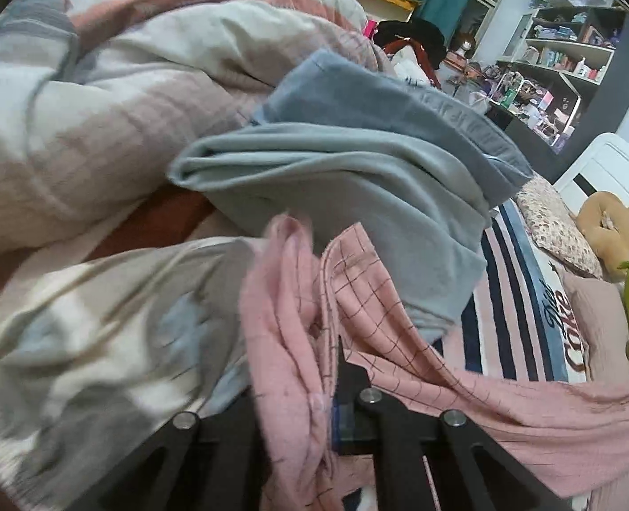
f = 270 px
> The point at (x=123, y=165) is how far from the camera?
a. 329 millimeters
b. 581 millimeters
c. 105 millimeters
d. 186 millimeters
d
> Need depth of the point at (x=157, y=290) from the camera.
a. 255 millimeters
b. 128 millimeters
b
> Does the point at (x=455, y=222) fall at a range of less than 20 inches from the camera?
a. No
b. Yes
b
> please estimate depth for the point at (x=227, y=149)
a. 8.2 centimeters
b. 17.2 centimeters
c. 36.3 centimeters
b
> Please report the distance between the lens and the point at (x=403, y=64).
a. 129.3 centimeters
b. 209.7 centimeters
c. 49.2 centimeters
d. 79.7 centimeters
a
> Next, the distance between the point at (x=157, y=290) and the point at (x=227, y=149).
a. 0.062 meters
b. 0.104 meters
b
